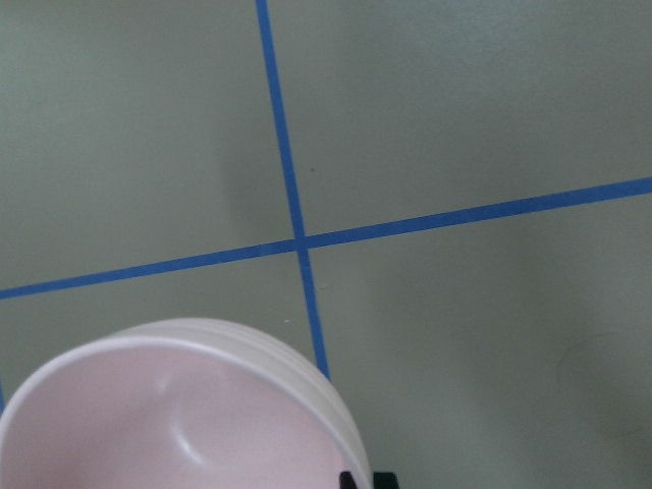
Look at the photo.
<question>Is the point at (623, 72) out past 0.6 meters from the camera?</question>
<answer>No.</answer>
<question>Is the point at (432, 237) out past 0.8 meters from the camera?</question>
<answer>No.</answer>
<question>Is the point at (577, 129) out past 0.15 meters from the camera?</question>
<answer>Yes.</answer>
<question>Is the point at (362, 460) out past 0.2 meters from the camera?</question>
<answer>No.</answer>
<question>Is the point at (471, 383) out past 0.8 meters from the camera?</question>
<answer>No.</answer>
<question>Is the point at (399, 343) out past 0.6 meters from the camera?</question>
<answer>No.</answer>
